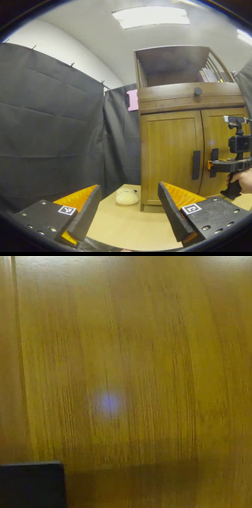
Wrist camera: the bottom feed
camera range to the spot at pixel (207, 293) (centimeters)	17.1
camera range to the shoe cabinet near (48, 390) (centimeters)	14.5
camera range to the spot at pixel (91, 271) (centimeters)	15.7
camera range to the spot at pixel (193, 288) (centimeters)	16.9
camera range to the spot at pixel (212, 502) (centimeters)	15.6
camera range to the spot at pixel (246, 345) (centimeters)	17.2
